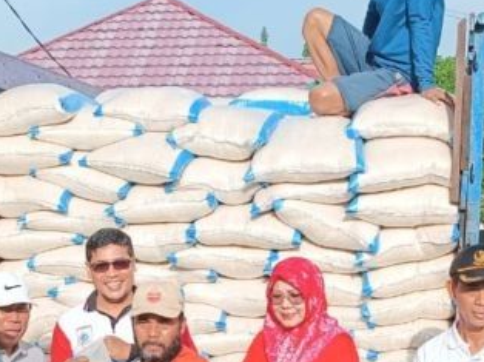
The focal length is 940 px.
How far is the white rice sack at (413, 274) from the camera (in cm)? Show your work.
Endpoints: (362, 287), (449, 270)
Actual size ≈ 32.8 cm
Size in the image = √((449 − 362)² + (287 − 270)²) = 89 px
Depth = focal length × actual size ÷ size in the image = 940 × 32.8 ÷ 89 = 346.4 cm
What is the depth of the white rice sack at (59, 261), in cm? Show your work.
Endpoints: (26, 261), (86, 263)
Actual size ≈ 24.3 cm
Size in the image = √((86 − 26)² + (263 − 261)²) = 60 px
Depth = focal length × actual size ÷ size in the image = 940 × 24.3 ÷ 60 = 380.7 cm
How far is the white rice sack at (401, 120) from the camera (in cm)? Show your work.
Endpoints: (352, 115), (451, 119)
Actual size ≈ 37.1 cm
Size in the image = √((451 − 352)² + (119 − 115)²) = 99 px
Depth = focal length × actual size ÷ size in the image = 940 × 37.1 ÷ 99 = 352.3 cm
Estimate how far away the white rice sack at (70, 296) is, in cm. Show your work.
Endpoints: (52, 296), (93, 289)
Actual size ≈ 16.7 cm
Size in the image = √((93 − 52)² + (296 − 289)²) = 42 px
Depth = focal length × actual size ÷ size in the image = 940 × 16.7 ÷ 42 = 373.8 cm
